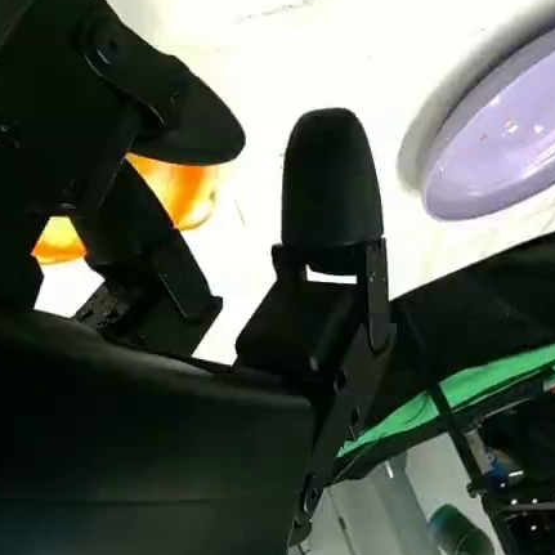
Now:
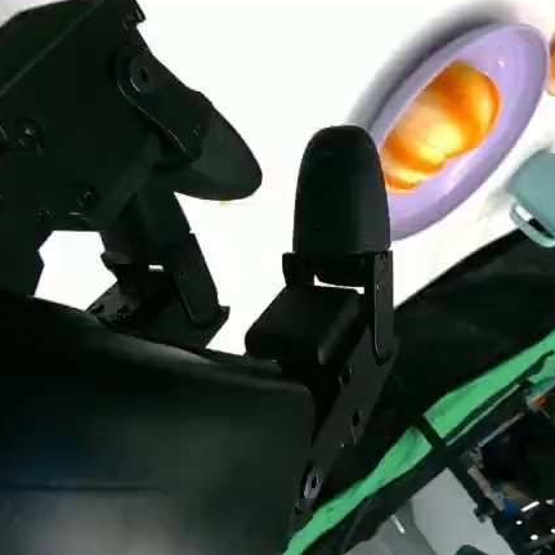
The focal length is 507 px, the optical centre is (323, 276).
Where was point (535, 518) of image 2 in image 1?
[519, 485]
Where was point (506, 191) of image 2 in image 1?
out of view
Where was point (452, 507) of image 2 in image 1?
[443, 465]
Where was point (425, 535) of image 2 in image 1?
[412, 483]
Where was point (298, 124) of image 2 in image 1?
[381, 85]
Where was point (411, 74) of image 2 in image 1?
[522, 46]
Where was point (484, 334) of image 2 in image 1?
[520, 317]
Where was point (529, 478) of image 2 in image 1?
[524, 452]
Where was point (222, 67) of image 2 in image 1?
[309, 10]
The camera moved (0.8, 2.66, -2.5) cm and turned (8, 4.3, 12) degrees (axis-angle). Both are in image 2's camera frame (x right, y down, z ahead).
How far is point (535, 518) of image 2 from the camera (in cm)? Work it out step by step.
Match in image 1: (519, 485)
Lens distortion: small
Corrected for the turn = (519, 485) rotated by (-8, -4.3, -12) degrees = (535, 521)
Disparity in y = 521 - 518 = 3 px, too small to triangulate
Depth by eye ≈ 570.7 cm
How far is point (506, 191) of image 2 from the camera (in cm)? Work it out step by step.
Match in image 1: out of view, so can't triangulate
Depth by eye ≈ 60.3 cm
